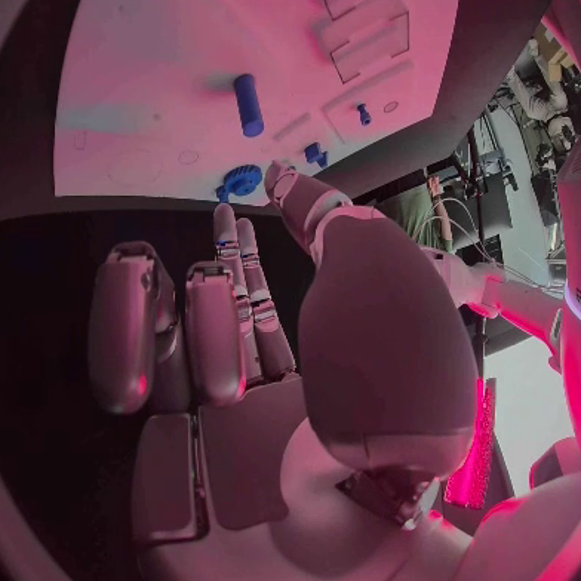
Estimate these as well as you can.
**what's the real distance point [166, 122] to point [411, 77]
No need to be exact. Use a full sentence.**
The estimated distance from point [411, 77] to point [166, 122] is 26cm.

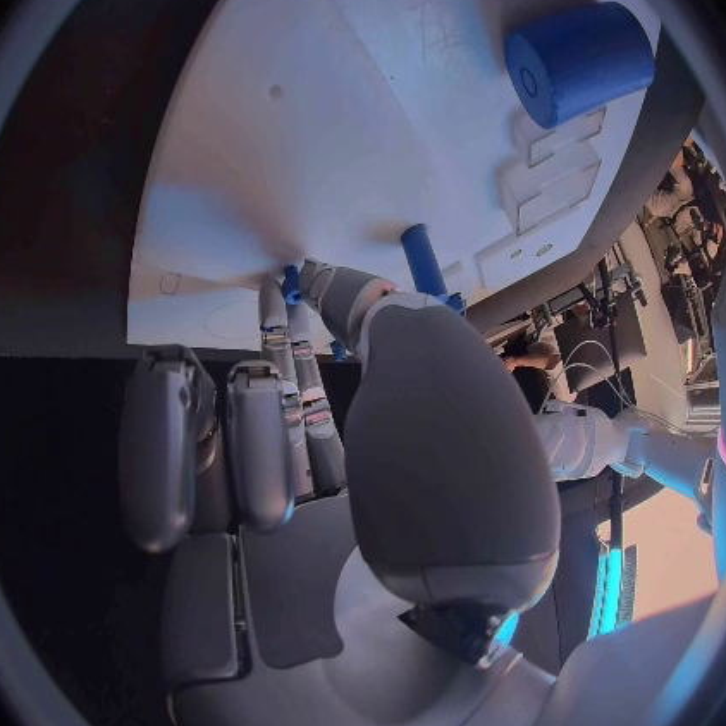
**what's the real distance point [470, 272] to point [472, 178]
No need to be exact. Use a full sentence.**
The estimated distance from point [472, 178] to point [470, 272] is 12cm.

